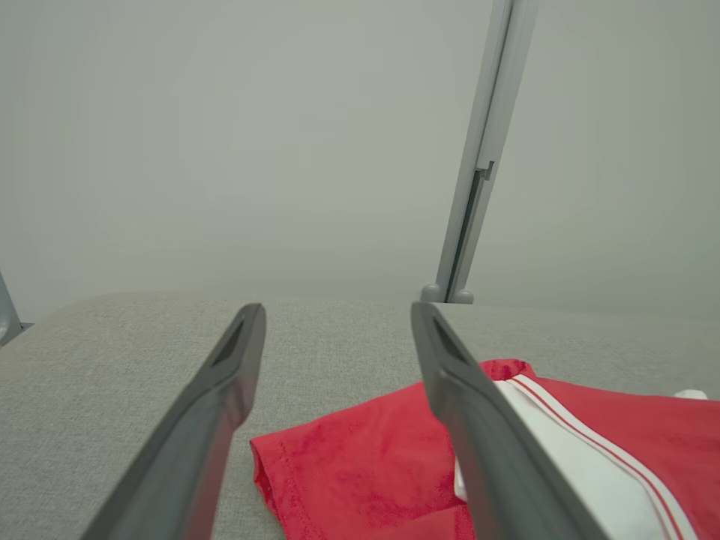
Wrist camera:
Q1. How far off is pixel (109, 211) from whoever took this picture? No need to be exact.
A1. Depth: 71 centimeters.

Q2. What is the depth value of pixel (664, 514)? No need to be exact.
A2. I'd say 19 centimeters.

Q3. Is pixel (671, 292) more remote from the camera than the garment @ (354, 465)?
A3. yes

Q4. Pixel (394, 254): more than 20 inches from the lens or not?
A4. yes

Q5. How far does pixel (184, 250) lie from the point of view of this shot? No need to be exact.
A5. Roughly 76 centimeters from the viewpoint.

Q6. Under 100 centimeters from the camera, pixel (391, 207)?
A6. yes

